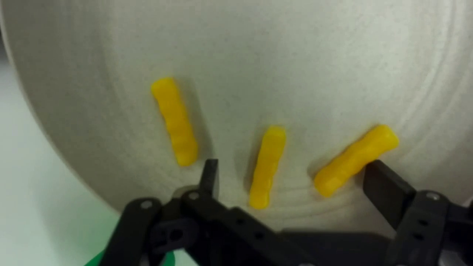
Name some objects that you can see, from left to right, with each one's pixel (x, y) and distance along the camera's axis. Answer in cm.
1. yellow plastic stick: [165, 91]; 15.1 cm
2. yellow plastic stick: [273, 143]; 15.5 cm
3. beige bowl: [327, 72]; 14.9 cm
4. yellow plastic stick: [381, 139]; 15.2 cm

